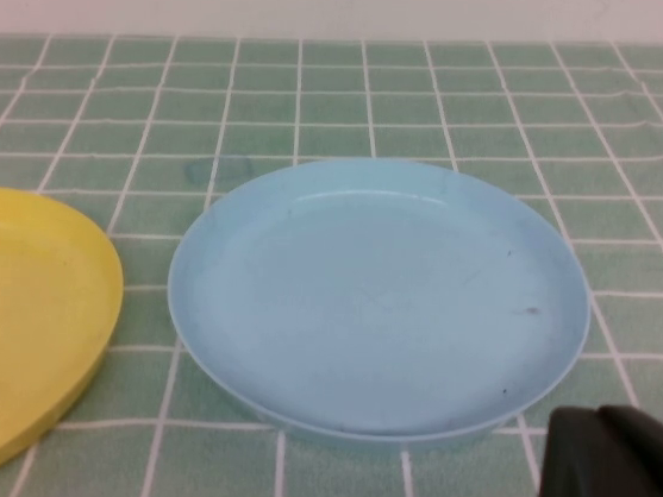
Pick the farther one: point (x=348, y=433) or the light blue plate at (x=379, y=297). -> light blue plate at (x=379, y=297)
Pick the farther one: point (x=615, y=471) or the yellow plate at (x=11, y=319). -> yellow plate at (x=11, y=319)
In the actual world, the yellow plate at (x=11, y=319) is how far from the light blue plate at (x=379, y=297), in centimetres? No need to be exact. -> 17
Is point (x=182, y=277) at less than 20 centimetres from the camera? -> No
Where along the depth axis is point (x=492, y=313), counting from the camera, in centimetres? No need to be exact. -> 34
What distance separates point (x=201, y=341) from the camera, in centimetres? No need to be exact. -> 31
